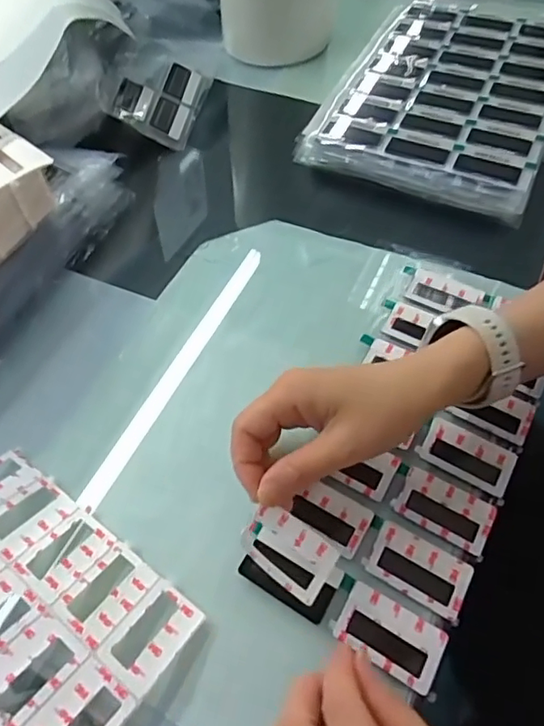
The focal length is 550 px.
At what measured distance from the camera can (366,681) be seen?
275 mm

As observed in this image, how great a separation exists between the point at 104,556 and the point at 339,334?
234mm

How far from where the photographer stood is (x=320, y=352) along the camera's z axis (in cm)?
42.8

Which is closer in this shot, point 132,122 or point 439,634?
point 439,634

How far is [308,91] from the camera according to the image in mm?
620

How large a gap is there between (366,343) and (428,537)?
0.480 feet

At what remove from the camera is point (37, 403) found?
44.1cm

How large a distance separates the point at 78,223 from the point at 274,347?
0.681 ft

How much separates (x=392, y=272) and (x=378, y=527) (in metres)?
0.212

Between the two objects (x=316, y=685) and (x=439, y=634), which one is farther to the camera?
(x=439, y=634)

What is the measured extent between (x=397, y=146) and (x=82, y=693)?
19.09 inches

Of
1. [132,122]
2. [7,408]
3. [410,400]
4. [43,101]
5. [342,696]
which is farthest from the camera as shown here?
[132,122]

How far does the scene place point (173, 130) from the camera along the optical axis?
61.3 centimetres

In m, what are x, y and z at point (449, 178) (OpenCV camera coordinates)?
(0.154, -0.163, 0.498)

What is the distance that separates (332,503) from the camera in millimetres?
354

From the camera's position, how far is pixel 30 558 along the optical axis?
1.048ft

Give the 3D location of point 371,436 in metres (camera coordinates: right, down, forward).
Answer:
(0.052, 0.038, 0.303)

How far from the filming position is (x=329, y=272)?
474 millimetres

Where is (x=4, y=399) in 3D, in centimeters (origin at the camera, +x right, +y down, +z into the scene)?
(-21.3, 2.8, 42.2)

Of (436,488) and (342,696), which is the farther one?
(436,488)

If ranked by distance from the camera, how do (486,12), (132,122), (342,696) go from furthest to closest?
1. (486,12)
2. (132,122)
3. (342,696)

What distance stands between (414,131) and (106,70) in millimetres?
314

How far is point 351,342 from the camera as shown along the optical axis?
0.433m
